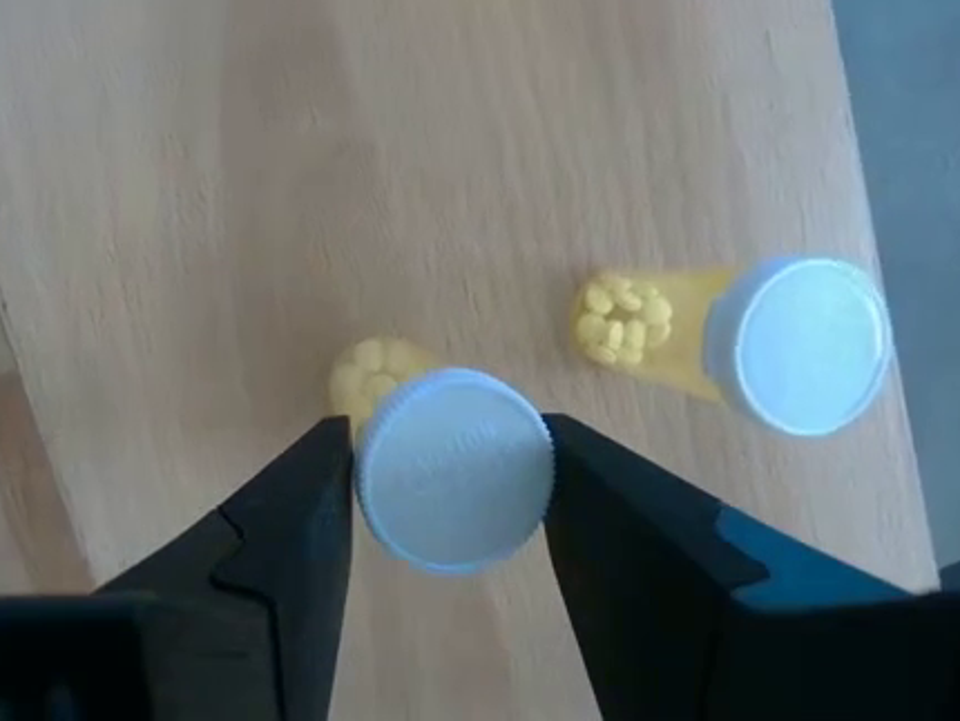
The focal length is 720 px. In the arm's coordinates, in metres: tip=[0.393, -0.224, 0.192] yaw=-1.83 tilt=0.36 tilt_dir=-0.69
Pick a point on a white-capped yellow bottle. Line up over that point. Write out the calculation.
White-capped yellow bottle: at (445, 467)
Where the gripper would land: (456, 443)
Offset right in the picture ≈ -0.005 m
Offset up in the picture ≈ 0.000 m
Picture right, in the arm's axes = (cos(yaw), sin(yaw)) = (cos(-1.83), sin(-1.83)) = (-0.256, -0.967)
Picture up, in the arm's axes = (-sin(yaw), cos(yaw)) = (0.967, -0.256)
Move = offset right × picture right + offset up × picture up = -0.005 × (-0.256, -0.967) + 0.000 × (0.967, -0.256) = (0.001, 0.005) m
Target = tip + move = (0.393, -0.224) + (0.001, 0.005) = (0.394, -0.219) m
Distance to move = √(0.001² + 0.005²) = 0.005 m
Lined up before the move (within 0.02 m)? 0.005 < 0.02, so yes
